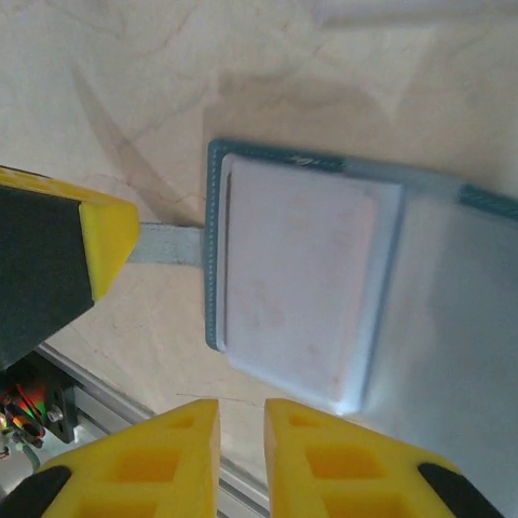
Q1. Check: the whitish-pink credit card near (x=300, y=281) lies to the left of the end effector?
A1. no

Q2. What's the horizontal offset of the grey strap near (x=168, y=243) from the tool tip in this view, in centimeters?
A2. I'd say 3.3 cm left.

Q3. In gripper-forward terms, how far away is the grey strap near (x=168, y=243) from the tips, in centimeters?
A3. 11.8 cm more.

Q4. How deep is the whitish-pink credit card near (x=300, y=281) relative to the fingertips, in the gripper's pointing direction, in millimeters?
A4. I'd say 74 mm.

